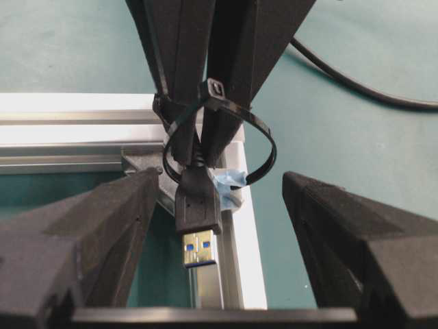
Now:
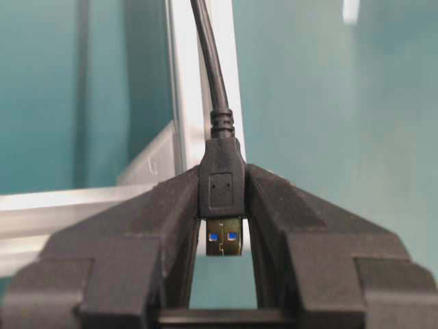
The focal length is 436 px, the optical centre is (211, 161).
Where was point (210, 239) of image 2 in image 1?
moved
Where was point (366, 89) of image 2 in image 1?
out of view
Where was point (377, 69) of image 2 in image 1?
out of view
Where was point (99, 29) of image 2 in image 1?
out of view
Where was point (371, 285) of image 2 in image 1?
on the gripper
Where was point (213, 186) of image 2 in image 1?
moved
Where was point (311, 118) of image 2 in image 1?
out of view
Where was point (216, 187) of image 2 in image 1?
moved
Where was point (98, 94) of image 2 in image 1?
out of view
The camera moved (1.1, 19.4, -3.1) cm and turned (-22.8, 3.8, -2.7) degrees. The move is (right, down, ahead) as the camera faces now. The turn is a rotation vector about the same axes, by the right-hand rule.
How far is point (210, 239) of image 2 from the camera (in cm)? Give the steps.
In image 1: it moved, so can't triangulate
Estimated depth: about 12.5 cm
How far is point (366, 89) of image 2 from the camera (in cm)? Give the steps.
In image 1: out of view, so can't triangulate
Estimated depth: about 25.5 cm
